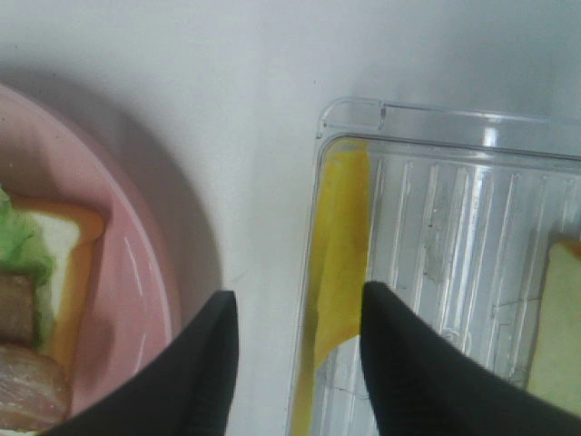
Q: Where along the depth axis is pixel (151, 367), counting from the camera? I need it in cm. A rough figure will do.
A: around 8 cm
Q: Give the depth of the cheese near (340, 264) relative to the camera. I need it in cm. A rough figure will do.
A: around 18 cm
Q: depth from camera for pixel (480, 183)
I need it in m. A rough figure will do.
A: around 0.19 m
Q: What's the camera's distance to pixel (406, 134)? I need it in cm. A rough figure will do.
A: around 19 cm
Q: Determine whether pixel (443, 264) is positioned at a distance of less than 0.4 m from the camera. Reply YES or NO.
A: YES
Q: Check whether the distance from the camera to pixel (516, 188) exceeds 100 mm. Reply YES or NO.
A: YES
